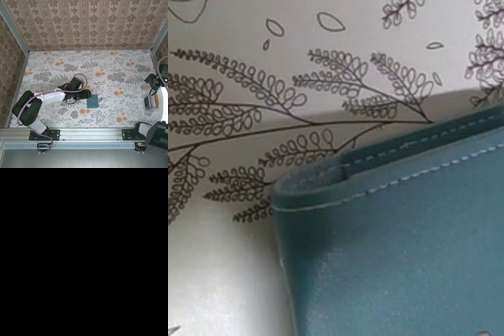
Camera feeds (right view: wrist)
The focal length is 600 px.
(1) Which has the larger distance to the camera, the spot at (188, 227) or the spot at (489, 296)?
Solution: spot at (489, 296)
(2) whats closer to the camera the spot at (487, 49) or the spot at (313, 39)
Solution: spot at (313, 39)
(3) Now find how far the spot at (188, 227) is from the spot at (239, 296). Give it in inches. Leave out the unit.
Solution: 0.8
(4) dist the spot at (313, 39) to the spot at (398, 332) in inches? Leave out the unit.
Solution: 2.6
